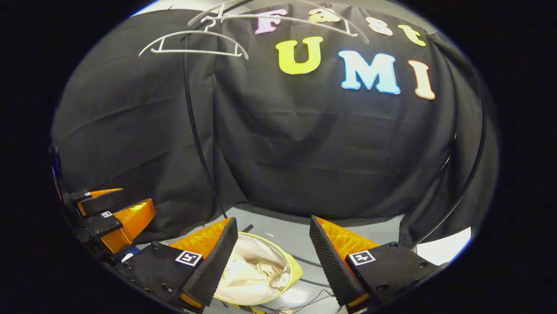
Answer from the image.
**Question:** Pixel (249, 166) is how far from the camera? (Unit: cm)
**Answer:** About 107.6 cm.

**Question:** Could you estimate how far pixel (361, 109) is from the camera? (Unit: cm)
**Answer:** About 71.2 cm from the camera.

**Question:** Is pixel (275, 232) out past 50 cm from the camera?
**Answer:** yes

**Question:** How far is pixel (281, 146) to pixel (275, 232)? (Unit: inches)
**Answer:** Estimated: 28.6 in.

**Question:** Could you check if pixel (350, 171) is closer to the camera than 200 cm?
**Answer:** yes

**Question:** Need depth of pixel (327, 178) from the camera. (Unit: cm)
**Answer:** Approximately 93.3 cm.

